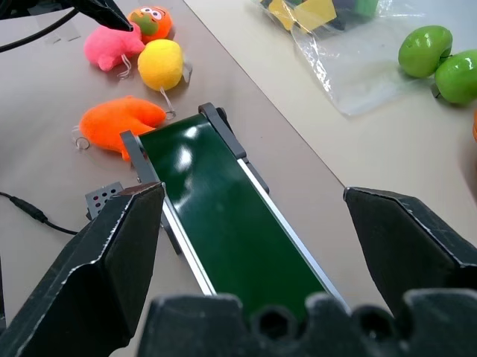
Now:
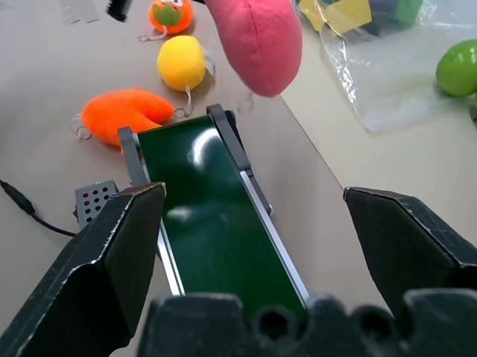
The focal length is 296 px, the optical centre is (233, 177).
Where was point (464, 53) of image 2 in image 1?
[420, 39]
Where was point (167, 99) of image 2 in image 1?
[156, 104]
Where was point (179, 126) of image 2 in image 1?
[177, 125]
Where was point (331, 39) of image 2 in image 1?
[302, 36]
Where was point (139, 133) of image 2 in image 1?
[140, 135]
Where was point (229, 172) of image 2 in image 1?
[227, 161]
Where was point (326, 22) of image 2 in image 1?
[295, 21]
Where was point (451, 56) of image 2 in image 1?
[409, 42]
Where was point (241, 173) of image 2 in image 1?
[239, 161]
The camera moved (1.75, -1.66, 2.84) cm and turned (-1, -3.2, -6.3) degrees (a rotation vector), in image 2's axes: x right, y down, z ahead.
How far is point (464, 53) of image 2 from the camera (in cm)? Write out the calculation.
Same point in image 1: (420, 39)
Lens distortion: small
With the camera's turn undone = (420, 39) rotated by (1, 3.2, 6.3) degrees = (461, 50)
Parallax in x = 461 - 464 = -3 px, too small to triangulate
Depth by eye: about 37.4 cm
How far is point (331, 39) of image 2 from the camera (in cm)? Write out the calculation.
Same point in image 1: (302, 36)
Lens distortion: small
With the camera's turn undone = (302, 36) rotated by (1, 3.2, 6.3) degrees = (336, 37)
Parallax in x = 336 - 331 = 5 px, too small to triangulate
Depth by eye: about 47.9 cm
